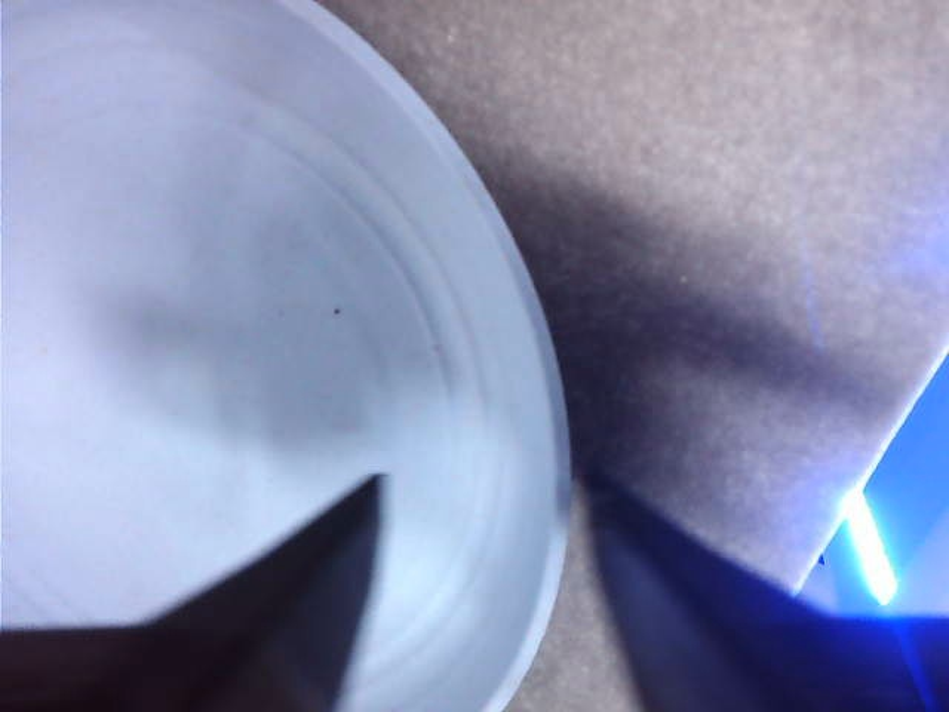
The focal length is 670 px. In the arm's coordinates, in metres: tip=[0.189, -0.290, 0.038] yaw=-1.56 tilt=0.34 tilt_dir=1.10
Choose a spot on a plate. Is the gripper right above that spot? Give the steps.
Plate: pixel (272, 304)
Going straight down, the gripper lands at: (521, 474)
Gap right in the picture ≈ -0.056 m
Gap up in the picture ≈ 0.036 m
Picture right, in the arm's axes = (cos(yaw), sin(yaw)) = (cos(-1.56), sin(-1.56)) = (0.011, -1.000)
Picture up, in the arm's axes = (-sin(yaw), cos(yaw)) = (1.000, 0.011)
Move = gap right × picture right + gap up × picture up = -0.056 × (0.011, -1.000) + 0.036 × (1.000, 0.011) = (0.035, 0.056) m
Goal = tip + move = (0.189, -0.290) + (0.035, 0.056) = (0.224, -0.234) m
Distance to move = √(0.035² + 0.056²) = 0.066 m
Lined up (within 0.02 m)? 0.066 ≥ 0.02, so no
